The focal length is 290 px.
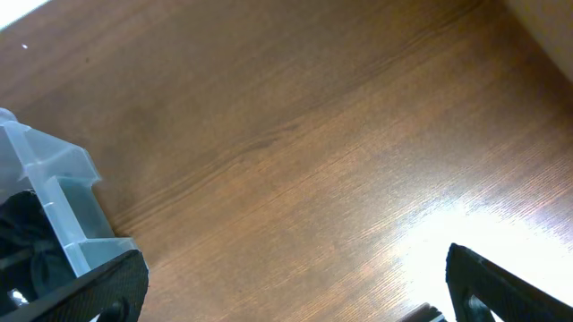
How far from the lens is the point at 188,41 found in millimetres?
472

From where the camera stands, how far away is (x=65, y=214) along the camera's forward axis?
315 mm

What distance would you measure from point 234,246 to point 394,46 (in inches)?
15.37

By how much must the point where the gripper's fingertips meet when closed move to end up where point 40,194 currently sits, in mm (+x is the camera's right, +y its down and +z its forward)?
(-259, 2, 212)

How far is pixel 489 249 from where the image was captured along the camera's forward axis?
1.319ft

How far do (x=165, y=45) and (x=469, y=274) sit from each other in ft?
1.684

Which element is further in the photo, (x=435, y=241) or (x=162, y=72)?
(x=162, y=72)

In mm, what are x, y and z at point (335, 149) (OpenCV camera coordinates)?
(76, -15, 433)

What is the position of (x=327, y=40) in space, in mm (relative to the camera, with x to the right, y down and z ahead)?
(68, -188, 457)

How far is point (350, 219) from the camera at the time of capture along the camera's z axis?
1.372 ft

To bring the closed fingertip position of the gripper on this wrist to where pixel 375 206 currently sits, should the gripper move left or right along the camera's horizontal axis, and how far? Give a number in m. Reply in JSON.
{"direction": "right", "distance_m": 0.132}

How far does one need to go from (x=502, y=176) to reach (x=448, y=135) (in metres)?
0.095

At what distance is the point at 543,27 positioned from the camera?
0.426 meters

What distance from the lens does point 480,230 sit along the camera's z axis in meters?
0.406

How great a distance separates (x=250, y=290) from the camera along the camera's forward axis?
413 millimetres

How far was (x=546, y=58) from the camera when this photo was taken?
1.423ft

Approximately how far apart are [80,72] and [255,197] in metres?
0.359

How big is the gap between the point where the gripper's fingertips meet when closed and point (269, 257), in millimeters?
340

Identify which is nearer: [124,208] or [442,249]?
[442,249]

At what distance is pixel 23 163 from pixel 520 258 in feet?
2.072

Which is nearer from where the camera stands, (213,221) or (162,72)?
(213,221)

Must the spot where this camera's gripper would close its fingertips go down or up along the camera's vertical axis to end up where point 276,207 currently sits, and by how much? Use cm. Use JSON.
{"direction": "down", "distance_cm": 3.6}

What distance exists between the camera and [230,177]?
0.436 metres

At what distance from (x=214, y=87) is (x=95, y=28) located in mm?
237

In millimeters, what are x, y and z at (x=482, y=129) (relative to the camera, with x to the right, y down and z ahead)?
(292, -45, 425)
